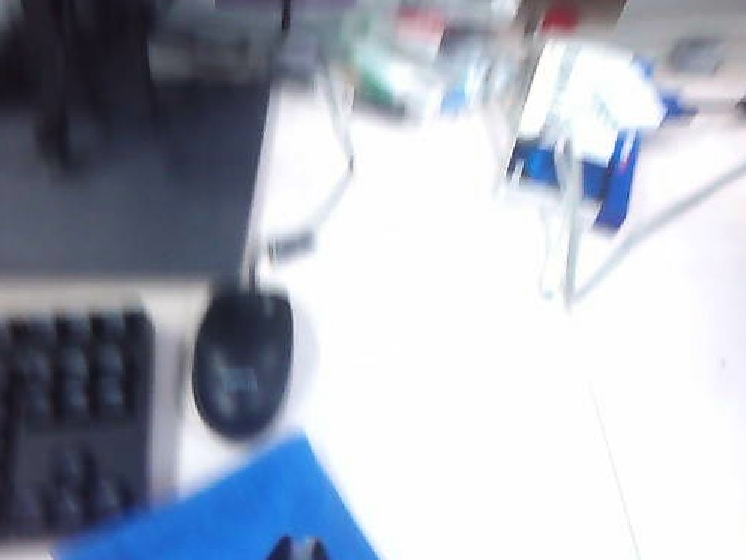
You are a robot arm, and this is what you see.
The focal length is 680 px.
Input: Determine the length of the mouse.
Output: 9.8 cm.
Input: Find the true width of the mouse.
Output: 5.8 cm.
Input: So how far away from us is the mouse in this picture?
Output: 40.5 cm.
